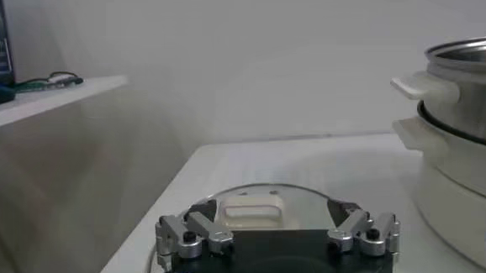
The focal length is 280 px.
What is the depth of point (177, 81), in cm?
69.2
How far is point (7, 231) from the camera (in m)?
0.970
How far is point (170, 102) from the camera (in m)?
0.714
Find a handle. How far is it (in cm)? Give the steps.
Position in the image: (420, 138)
Opposite edges: (411, 149), (429, 127)
Span in pixels = √((429 − 411)² + (149 − 127)²) = 28 px
True span ≈ 3.3 cm
Depth = focal length × true span ÷ span in pixels = 280 × 3.3 ÷ 28 = 33.0 cm
